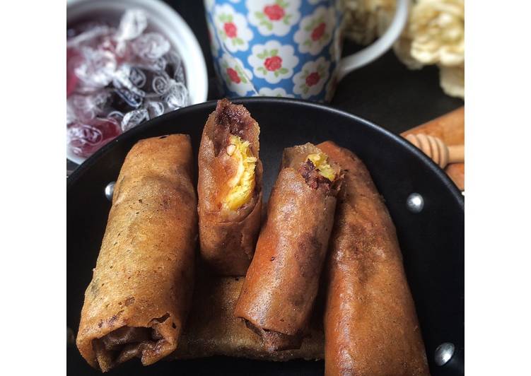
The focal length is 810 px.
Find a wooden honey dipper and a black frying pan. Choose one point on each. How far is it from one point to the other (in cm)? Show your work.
Wooden honey dipper: at (438, 149), depth ≈ 49.2 cm
Black frying pan: at (281, 132), depth ≈ 47.1 cm
Gap in the image plane ≈ 9.6 cm
Depth gap = 49.2 - 47.1 = 2.1 cm
Distance = sqrt(gap in the image plane^2 + depth gap^2) = sqrt(9.6^2 + 2.1^2) = 9.8 cm
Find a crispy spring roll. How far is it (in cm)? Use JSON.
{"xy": [143, 259], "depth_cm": 38.4}
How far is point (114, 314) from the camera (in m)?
0.363
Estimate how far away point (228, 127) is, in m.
0.387
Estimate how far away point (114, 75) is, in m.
0.561
